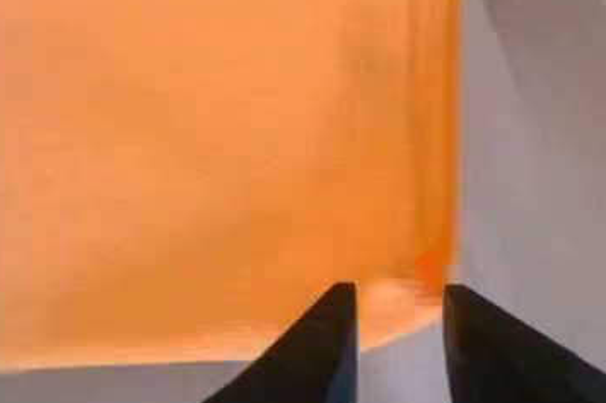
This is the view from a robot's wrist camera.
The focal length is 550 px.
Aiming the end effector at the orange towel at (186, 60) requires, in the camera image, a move up.
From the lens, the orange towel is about 17 cm away.
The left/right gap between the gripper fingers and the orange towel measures 6 cm left.
